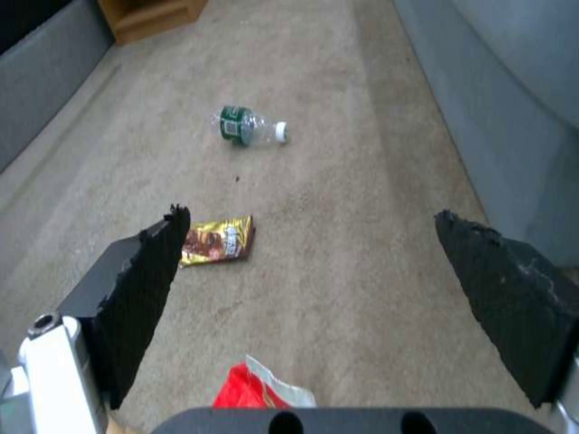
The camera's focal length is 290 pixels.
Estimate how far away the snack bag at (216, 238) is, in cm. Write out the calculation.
True span ~ 7.1 cm
Opposite edges: (214, 222), (219, 260)
Apparent span = sqrt((219 - 214)**2 + (260 - 222)**2) = 38 px
Distance from the camera = focal length * true span / apparent span = 290 * 7.1 / 38 = 54.2 cm
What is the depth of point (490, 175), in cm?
39.4
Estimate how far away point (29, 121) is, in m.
1.00
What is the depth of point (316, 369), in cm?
36.6
